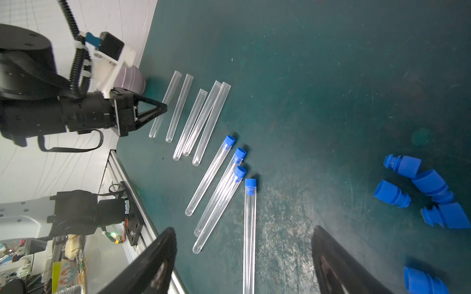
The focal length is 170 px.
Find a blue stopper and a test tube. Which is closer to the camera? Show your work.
Blue stopper: at (388, 193), depth ≈ 13.6 cm
Test tube: at (229, 140), depth ≈ 25.9 cm
Compare the depths: 13.6 < 25.9
Closer: blue stopper
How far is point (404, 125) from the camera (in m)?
0.146
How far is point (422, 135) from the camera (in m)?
0.138
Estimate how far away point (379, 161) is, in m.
0.153
